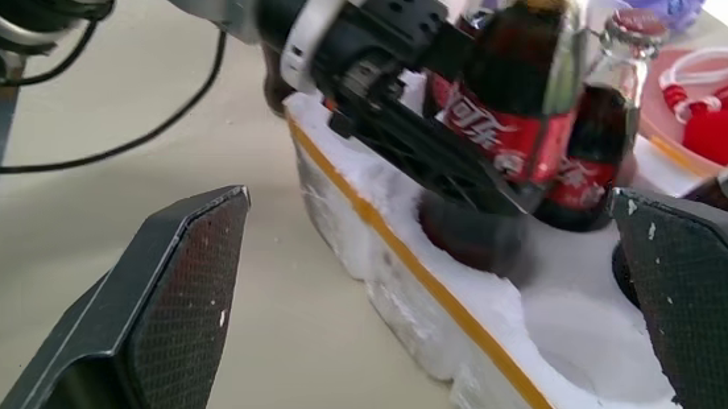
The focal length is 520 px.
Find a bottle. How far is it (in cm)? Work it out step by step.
Location: (603, 136)
Opposite edges: (568, 230), (648, 11)
Apparent size = √((648 - 568)² + (230 - 11)²) = 233 px
Actual size ≈ 12.3 cm
Distance from the camera = focal length · actual size / apparent size = 520 · 12.3 / 233 = 27.5 cm
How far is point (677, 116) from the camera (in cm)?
50.5
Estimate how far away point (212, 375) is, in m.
0.082
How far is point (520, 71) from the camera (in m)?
0.190
